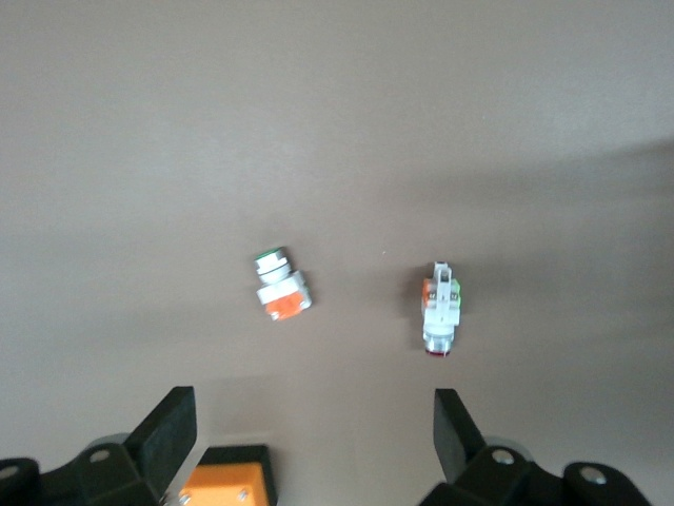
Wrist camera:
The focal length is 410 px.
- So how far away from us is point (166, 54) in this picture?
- 0.36 meters
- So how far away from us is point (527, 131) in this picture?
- 0.35 meters
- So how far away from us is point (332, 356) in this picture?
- 0.41 meters
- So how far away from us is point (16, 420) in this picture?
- 0.46 meters
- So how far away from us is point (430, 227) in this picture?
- 0.38 meters
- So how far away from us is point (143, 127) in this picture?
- 0.38 meters
